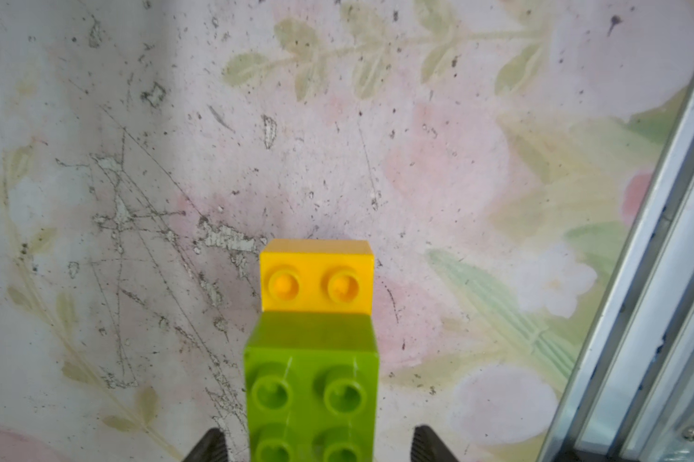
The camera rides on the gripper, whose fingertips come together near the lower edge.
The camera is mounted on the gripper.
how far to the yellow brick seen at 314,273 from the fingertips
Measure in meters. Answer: The separation between the fingertips and the yellow brick seen at 314,273 measures 0.05 m.
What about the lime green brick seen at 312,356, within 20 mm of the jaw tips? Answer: No
